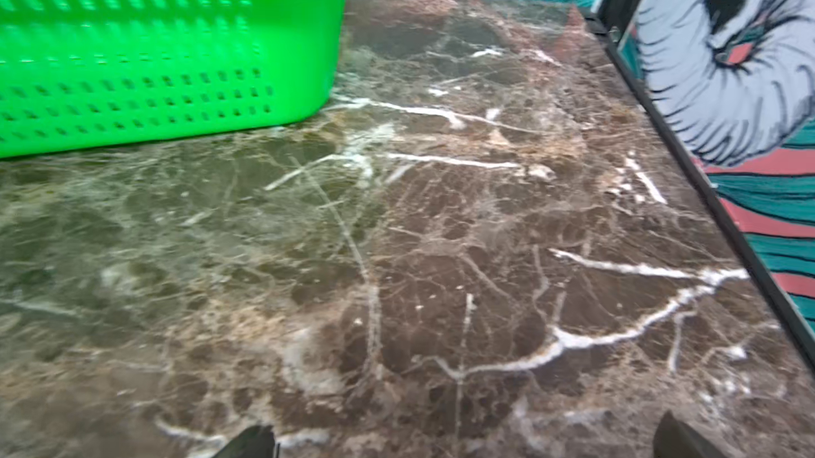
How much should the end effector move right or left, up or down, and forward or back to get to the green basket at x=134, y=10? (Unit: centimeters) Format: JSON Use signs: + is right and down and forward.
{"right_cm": -12.0, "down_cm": -9.2, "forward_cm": 9.4}
